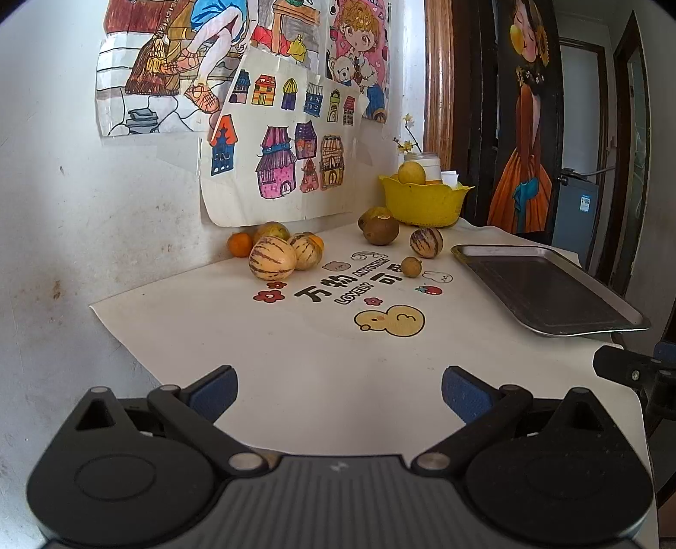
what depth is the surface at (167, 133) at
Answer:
The camera is 0.305 metres from the surface at (167, 133).
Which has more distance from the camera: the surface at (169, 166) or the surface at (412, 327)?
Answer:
I think the surface at (169, 166).
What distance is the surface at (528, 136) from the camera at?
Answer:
The camera is 1.035 metres from the surface at (528, 136).
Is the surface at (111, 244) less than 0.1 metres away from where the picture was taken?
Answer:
nope
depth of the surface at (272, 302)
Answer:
Roughly 0.308 metres.
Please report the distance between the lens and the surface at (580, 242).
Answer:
Somewhere near 1.598 metres.
